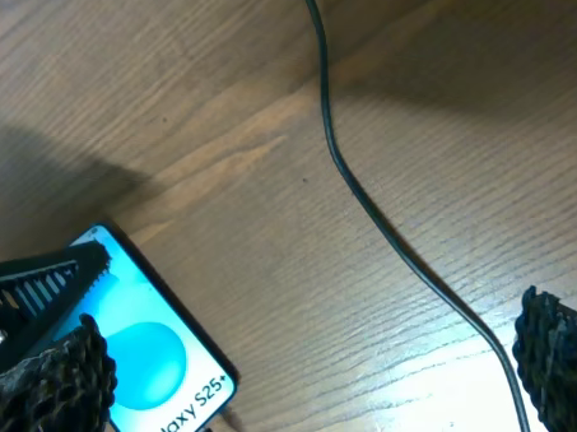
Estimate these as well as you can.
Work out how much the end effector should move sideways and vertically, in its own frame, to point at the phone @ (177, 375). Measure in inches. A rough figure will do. 3 in left, then 6 in down
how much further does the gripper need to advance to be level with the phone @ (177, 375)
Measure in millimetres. 134 mm
